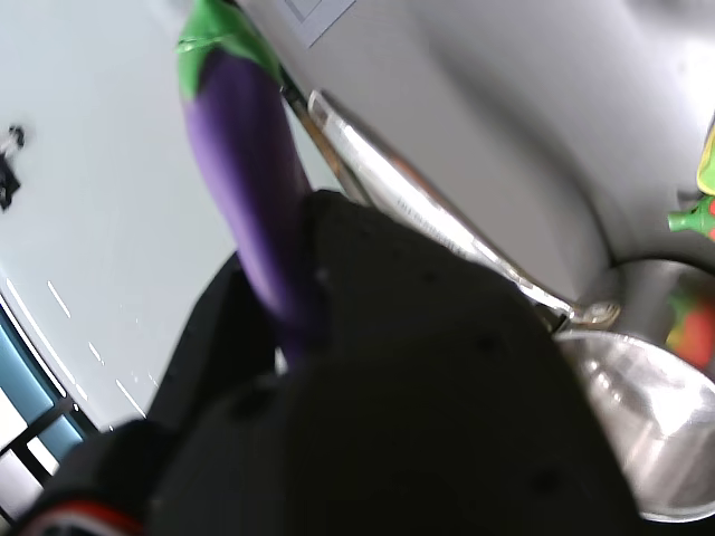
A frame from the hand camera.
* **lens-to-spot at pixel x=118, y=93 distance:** 43.3 centimeters
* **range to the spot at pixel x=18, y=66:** 39.6 centimeters
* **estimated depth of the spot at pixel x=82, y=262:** 46.9 centimeters
